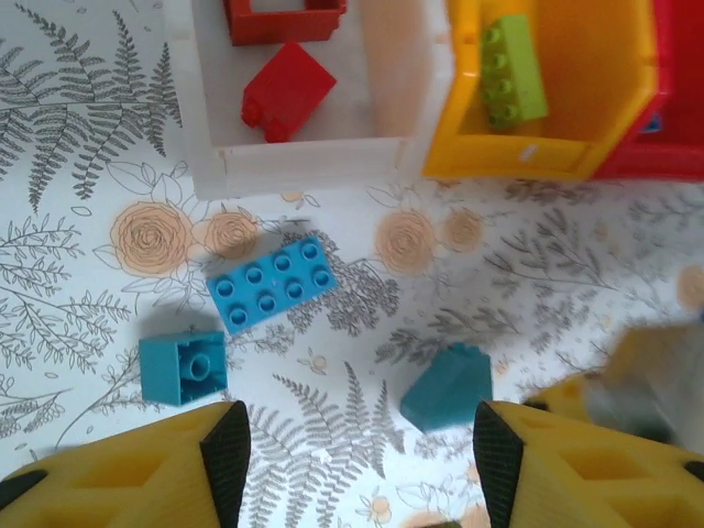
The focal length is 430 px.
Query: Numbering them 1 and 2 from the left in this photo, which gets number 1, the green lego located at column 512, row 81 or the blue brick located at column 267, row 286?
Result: The blue brick.
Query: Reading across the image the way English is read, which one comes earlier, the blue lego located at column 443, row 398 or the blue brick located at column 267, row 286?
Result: The blue brick.
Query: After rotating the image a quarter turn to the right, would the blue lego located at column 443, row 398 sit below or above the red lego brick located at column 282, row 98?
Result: Below.
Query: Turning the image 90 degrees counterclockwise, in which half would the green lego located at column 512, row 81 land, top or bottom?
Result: Top.
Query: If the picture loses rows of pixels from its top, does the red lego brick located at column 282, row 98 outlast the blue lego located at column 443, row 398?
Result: No.
